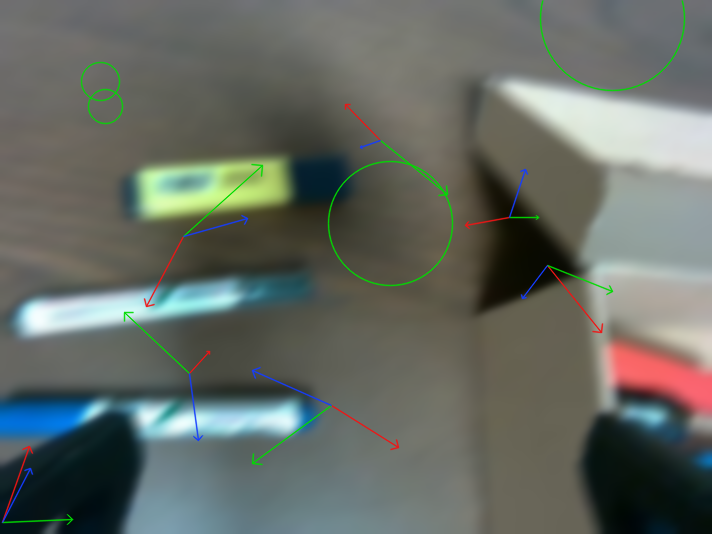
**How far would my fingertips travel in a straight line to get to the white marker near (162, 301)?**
approx. 16.0 centimeters

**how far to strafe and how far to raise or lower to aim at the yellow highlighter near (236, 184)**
6.2 centimeters left and 0.2 centimeters up

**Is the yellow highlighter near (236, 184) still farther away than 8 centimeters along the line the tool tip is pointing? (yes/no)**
yes

